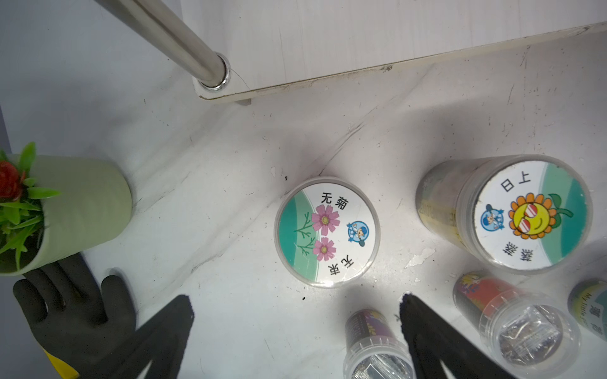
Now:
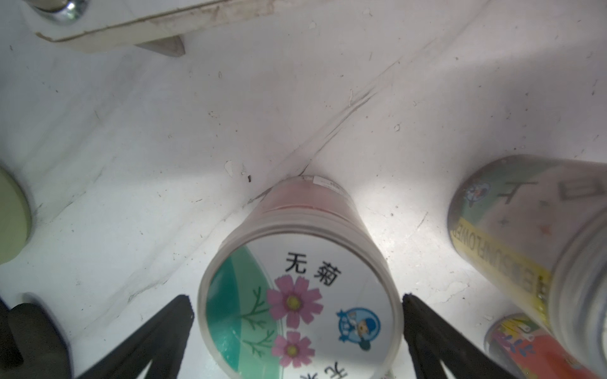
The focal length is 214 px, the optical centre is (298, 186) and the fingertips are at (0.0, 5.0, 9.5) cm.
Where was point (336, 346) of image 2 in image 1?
[347, 245]
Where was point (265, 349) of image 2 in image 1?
[309, 250]
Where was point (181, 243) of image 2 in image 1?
[236, 224]
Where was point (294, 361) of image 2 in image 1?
[325, 256]
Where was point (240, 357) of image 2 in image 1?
[295, 256]
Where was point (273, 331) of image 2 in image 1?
[314, 238]
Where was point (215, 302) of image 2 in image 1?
[283, 223]
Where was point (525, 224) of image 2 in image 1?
[447, 190]
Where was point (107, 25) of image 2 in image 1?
[235, 92]
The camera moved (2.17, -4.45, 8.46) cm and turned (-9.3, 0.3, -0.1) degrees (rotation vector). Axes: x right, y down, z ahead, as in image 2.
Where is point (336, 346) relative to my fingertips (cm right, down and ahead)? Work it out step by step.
Same point in image 1: (347, 245)
Lens distortion: small
With the camera's turn undone = (347, 245) rotated by (9.3, -0.3, 0.1) degrees = (344, 209)
Disparity in y = 209 - 346 = -137 px
Pixels from centre = 209 - 186 = 23 px
Depth = (focal length * move down - pixels from centre * move ahead) / disparity = (214 * (-4.45) - 23 * 8.46) / (-137) = (-952.3 - 194.58) / (-137) = -1146.88 / (-137) = 8.4 cm
Right of the camera ≈ 1.5 cm
Down from the camera ≈ 5.9 cm
Offset = (right, down, depth) - fingertips = (1.5, 5.9, 8.4) - (0.0, 5.0, 9.5) = (1.5, 0.9, -1.1) cm
Would closing now pinch that exact spot? yes
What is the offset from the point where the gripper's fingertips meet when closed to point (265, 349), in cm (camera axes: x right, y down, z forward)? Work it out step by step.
Same point in image 1: (309, 250)
Lens distortion: small
With the camera's turn undone = (309, 250) rotated by (9.3, -0.3, 0.1) degrees = (307, 214)
Disparity in y = 214 - 349 = -135 px
Pixels from centre = 214 - 186 = 28 px
Depth = (focal length * move down - pixels from centre * move ahead) / disparity = (214 * (-4.45) - 28 * 8.46) / (-135) = (-952.3 - 236.88) / (-135) = -1189.18 / (-135) = 8.8 cm
Right of the camera ≈ -1.4 cm
Down from the camera ≈ 6.3 cm
Offset = (right, down, depth) - fingertips = (-1.4, 6.3, 8.8) - (0.0, 5.0, 9.5) = (-1.4, 1.3, -0.7) cm
Would closing now pinch that exact spot? yes
